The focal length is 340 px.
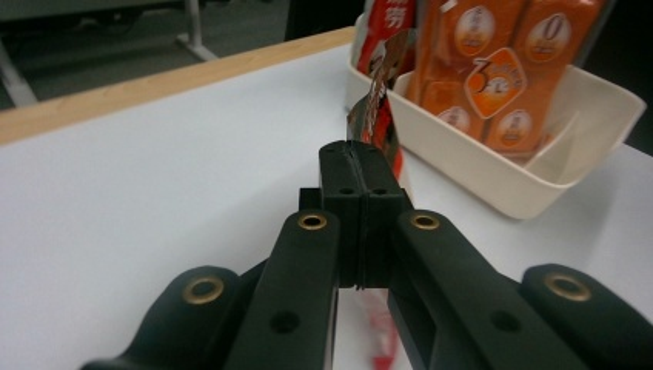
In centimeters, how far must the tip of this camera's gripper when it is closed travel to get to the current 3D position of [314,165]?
18.8

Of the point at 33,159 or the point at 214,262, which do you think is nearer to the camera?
the point at 214,262

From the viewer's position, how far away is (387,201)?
86mm

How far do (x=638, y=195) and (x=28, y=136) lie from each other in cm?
57.5

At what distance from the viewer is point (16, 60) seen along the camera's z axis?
141.1 centimetres

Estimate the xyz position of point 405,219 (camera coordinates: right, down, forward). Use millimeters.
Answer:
(19, 8, 79)

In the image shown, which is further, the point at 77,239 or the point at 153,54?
the point at 153,54

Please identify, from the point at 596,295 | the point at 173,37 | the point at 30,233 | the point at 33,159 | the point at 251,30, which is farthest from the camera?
the point at 251,30

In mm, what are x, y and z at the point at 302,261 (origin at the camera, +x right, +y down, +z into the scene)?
(-5, 15, 65)

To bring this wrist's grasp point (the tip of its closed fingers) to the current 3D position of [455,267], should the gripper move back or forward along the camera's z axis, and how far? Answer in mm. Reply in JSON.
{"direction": "back", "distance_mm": 46}

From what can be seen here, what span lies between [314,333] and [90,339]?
181 millimetres

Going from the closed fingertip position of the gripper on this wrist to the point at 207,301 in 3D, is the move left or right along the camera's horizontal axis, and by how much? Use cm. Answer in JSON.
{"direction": "left", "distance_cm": 2.5}

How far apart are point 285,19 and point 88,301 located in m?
2.35

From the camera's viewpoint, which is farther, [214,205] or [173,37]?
[173,37]

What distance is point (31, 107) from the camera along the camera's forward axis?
307mm

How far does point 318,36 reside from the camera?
51.2cm

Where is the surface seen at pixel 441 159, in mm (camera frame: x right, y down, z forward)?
(103, -23, 300)

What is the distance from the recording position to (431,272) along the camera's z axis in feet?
0.20

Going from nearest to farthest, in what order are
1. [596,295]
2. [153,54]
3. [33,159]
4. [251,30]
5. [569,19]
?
[596,295] → [33,159] → [569,19] → [153,54] → [251,30]

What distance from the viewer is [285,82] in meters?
0.38

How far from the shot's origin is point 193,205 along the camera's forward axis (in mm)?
242

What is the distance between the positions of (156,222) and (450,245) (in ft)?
0.70

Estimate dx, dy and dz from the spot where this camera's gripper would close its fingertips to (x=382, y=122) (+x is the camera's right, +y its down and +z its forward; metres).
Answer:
(0.021, -0.024, 0.044)

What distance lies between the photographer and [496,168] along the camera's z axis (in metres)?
0.26

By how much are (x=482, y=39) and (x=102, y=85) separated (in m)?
1.59

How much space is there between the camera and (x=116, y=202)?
232mm
